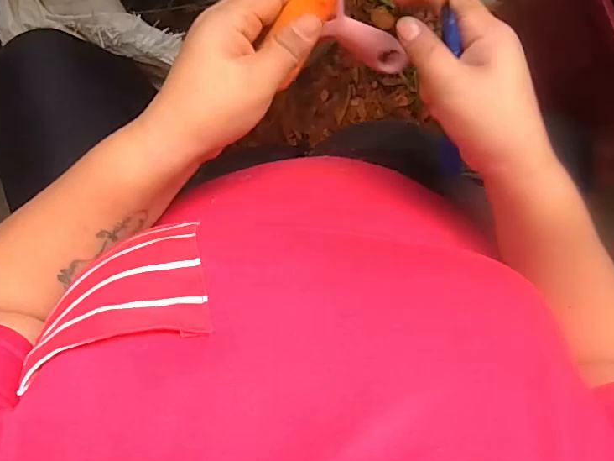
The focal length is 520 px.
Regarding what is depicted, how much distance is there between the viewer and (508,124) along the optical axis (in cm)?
27.5

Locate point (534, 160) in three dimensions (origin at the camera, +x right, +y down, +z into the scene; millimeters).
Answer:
(134, -40, 280)

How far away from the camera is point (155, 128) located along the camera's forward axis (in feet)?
0.935

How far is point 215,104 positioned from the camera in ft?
0.912

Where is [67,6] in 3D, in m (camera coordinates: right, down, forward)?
(-0.276, -0.264, 0.517)

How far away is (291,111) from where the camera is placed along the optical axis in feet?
2.853

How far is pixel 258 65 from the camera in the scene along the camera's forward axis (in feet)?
0.920

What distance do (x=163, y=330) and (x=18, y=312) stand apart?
15.8cm

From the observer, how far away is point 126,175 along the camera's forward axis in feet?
0.959

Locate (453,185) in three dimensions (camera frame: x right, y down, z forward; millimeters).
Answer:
(113, -34, 383)

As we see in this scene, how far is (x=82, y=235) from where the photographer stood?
0.999 feet

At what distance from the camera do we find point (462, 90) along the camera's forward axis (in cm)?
27.5

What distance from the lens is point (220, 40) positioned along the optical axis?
0.904 ft
